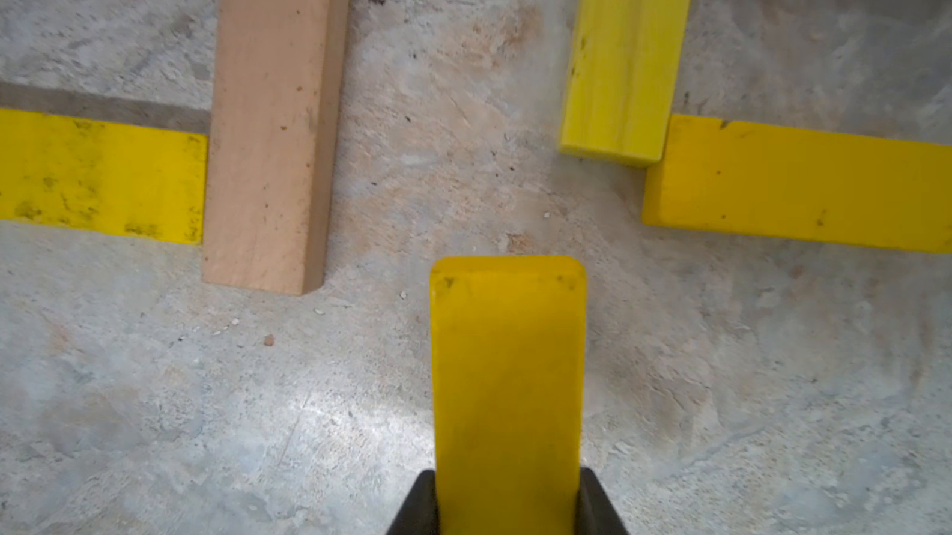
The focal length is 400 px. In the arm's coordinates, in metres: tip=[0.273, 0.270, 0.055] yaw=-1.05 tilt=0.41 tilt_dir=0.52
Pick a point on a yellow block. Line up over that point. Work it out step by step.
Yellow block: at (507, 373)
Where the gripper would land: (502, 487)
Offset right in the picture ≈ 0.001 m
Offset up in the picture ≈ 0.032 m
Picture right, in the arm's axes = (cos(yaw), sin(yaw)) = (cos(-1.05), sin(-1.05)) = (0.498, -0.867)
Picture up, in the arm's axes = (-sin(yaw), cos(yaw)) = (0.867, 0.498)
Move = offset right · picture right + offset up · picture up = 0.001 · (0.498, -0.867) + 0.032 · (0.867, 0.498) = (0.028, 0.015) m
Goal = tip + move = (0.273, 0.270) + (0.028, 0.015) = (0.301, 0.285) m
Distance to move = √(0.028² + 0.015²) = 0.032 m
Lined up before the move (within 0.02 m)? 0.032 ≥ 0.02, so no
